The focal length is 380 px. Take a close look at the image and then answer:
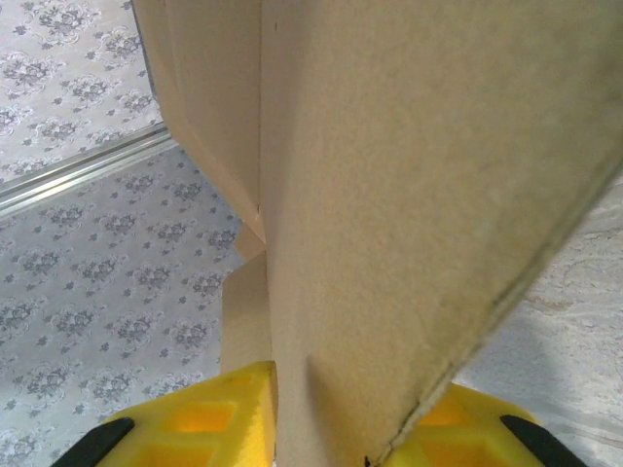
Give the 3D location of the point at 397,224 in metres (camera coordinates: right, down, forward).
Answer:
(0.016, -0.002, 0.071)

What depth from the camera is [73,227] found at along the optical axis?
63.5 cm

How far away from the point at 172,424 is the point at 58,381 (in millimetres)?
608

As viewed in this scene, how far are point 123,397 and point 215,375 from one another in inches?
5.19

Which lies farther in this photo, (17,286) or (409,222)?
(17,286)

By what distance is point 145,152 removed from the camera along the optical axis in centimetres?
71.3

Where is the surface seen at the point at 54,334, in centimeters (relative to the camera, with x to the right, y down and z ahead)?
(-38.7, 15.0, 56.2)

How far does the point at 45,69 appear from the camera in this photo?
50.5 centimetres

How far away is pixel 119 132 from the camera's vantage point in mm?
676

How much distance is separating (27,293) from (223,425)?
660mm

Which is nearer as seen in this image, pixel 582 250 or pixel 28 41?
pixel 582 250

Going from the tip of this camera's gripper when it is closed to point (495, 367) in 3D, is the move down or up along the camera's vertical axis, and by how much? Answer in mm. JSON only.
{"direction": "down", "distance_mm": 70}

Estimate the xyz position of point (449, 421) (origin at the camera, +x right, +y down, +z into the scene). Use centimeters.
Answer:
(2.4, 3.3, 6.5)

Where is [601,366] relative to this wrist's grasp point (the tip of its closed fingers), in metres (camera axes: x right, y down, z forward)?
(0.168, 0.042, 0.127)

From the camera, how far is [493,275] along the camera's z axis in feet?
0.172

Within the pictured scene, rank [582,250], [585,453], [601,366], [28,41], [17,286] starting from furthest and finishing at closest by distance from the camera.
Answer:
[17,286]
[28,41]
[585,453]
[601,366]
[582,250]

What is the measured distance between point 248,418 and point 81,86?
2.112 feet

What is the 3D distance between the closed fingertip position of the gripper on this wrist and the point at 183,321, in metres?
0.564

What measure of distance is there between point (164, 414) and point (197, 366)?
565 mm

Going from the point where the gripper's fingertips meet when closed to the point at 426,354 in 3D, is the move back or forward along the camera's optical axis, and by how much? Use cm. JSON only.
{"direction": "back", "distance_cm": 3.1}

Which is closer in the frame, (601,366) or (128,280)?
(601,366)

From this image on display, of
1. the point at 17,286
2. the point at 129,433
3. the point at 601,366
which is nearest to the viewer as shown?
the point at 129,433

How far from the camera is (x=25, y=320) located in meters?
0.562

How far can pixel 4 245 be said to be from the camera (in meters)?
0.600

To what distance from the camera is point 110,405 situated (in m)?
0.537

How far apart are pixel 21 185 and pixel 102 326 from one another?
0.902 ft

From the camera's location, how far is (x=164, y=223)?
671mm
